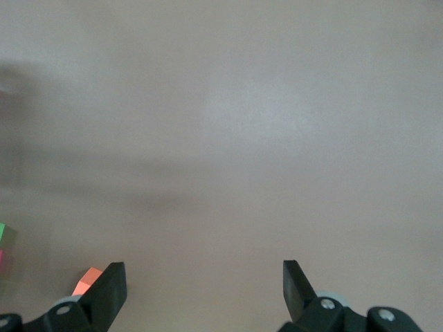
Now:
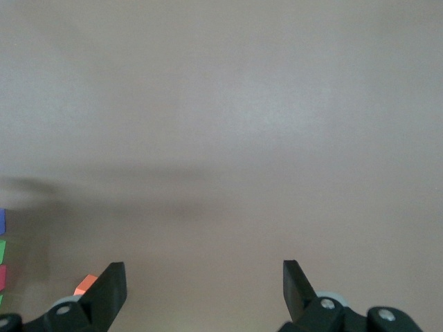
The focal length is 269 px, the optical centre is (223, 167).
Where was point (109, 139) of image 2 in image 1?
[128, 127]
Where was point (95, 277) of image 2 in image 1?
[97, 271]
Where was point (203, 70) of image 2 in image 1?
[236, 67]
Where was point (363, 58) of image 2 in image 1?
[396, 72]
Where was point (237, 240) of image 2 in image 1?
[250, 243]
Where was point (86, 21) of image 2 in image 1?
[117, 1]
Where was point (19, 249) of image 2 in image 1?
[18, 235]
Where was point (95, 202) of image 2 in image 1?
[106, 192]
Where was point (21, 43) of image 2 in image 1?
[44, 15]
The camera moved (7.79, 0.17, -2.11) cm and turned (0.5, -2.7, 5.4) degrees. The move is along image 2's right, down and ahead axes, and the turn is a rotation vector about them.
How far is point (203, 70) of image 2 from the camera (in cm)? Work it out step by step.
In image 1: (236, 67)
Lens distortion: small
Corrected for the turn = (236, 67) rotated by (-0.5, 2.7, -5.4) degrees = (239, 68)
Parallax in x = 239 - 203 = 36 px
Pixels from centre = 239 - 223 = 16 px
Depth = (focal length * move right - pixels from centre * move ahead) / parallax = (269 * 7.79 - 16 * (-2.11)) / 36 = (2095.51 - (-33.76)) / 36 = 2129.27 / 36 = 59.1 cm
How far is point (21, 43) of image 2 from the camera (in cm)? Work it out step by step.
In image 1: (44, 15)
Lens distortion: small
Corrected for the turn = (44, 15) rotated by (-0.5, 2.7, -5.4) degrees = (50, 39)
Parallax in x = 50 - 21 = 29 px
Pixels from centre = 50 - 223 = -173 px
Depth = (focal length * move right - pixels from centre * move ahead) / parallax = (269 * 7.79 - (-173) * (-2.11)) / 29 = (2095.51 - 365.03) / 29 = 1730.48 / 29 = 59.7 cm
